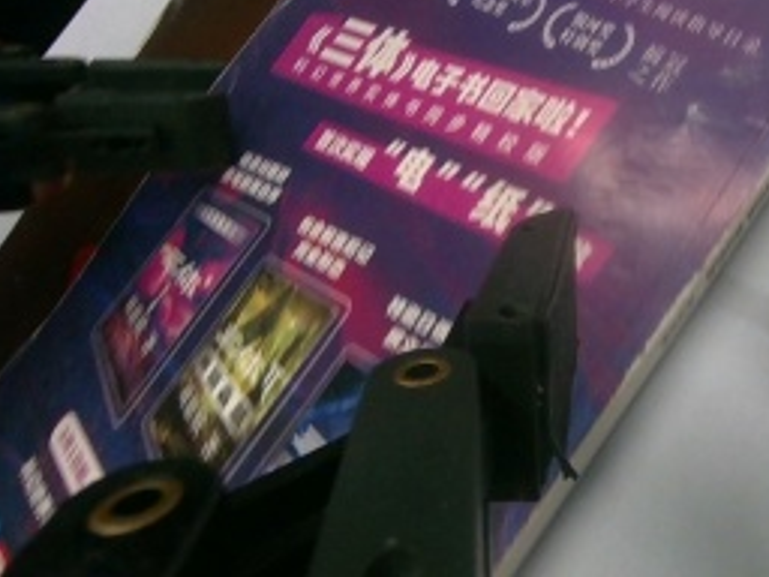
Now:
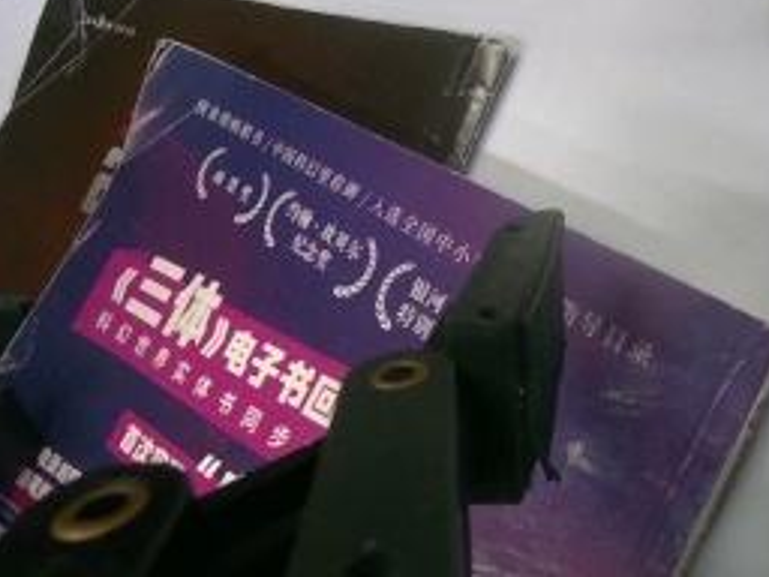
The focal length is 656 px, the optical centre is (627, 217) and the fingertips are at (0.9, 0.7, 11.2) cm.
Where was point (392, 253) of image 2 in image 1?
out of view
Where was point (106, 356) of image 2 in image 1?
[301, 90]
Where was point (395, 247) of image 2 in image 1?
out of view
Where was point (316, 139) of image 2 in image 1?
out of view
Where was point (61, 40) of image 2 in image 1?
out of view
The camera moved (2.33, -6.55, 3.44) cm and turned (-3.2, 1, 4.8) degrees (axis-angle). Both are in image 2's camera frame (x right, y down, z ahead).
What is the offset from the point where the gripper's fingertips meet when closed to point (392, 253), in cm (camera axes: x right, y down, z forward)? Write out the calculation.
In image 1: out of view, so can't triangulate
Depth ≈ 12.7 cm
Right of the camera = (x − centre x) × depth / focal length = (392 − 627) × 12.7 / 656 = -4.5 cm
Down from the camera = (y − centre y) × depth / focal length = (253 − 217) × 12.7 / 656 = 0.7 cm
From the fingertips = (right, down, depth) − fingertips = (-4.5, 0.7, 12.7) − (0.9, 0.7, 11.2) = (-5.4, 0.0, 1.5) cm
If I closed now, would that point be between the fingertips? no
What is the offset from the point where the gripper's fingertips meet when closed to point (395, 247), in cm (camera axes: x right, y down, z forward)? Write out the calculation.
In image 1: out of view, so can't triangulate
Depth ≈ 12.7 cm
Right of the camera = (x − centre x) × depth / focal length = (395 − 627) × 12.7 / 656 = -4.5 cm
Down from the camera = (y − centre y) × depth / focal length = (247 − 217) × 12.7 / 656 = 0.6 cm
From the fingertips = (right, down, depth) − fingertips = (-4.5, 0.6, 12.7) − (0.9, 0.7, 11.2) = (-5.4, -0.1, 1.5) cm
If I closed now, would that point be between the fingertips? no
